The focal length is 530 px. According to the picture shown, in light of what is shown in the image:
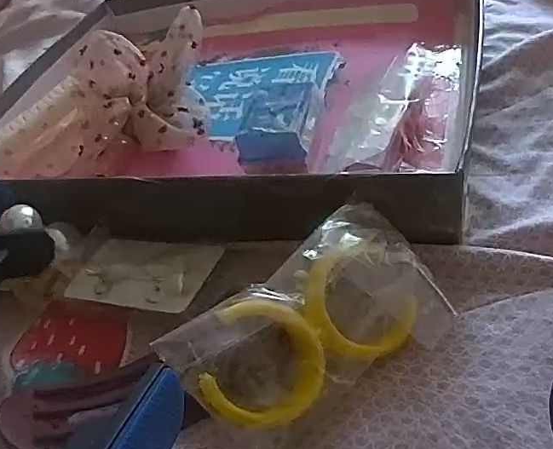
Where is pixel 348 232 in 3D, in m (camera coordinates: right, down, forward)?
(0.022, 0.002, 0.160)

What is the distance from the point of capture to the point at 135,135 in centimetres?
26.9

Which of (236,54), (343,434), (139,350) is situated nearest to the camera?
(343,434)

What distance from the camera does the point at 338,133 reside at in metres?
0.228

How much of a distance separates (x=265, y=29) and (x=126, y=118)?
0.136 meters

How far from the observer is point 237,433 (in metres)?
0.153

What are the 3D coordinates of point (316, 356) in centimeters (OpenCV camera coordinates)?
(1.1, 3.7, 14.4)

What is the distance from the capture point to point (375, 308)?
154mm

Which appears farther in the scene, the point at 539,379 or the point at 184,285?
the point at 184,285

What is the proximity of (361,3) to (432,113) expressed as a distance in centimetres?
14.1

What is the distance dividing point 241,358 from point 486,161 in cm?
13.9

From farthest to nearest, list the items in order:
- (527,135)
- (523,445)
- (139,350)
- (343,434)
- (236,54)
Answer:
(236,54) > (527,135) > (139,350) > (343,434) > (523,445)

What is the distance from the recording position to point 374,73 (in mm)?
274

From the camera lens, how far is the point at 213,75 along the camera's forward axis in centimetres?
31.8

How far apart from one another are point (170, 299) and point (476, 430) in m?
0.115

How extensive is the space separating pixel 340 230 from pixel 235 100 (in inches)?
5.88

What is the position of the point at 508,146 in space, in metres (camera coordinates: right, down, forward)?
(0.102, -0.035, 0.214)

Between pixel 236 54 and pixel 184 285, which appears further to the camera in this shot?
pixel 236 54

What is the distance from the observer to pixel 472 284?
16.5cm

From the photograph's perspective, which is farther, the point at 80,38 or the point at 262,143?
the point at 80,38

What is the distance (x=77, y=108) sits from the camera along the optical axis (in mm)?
284

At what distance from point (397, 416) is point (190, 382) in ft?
0.196

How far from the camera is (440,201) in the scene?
0.164 m
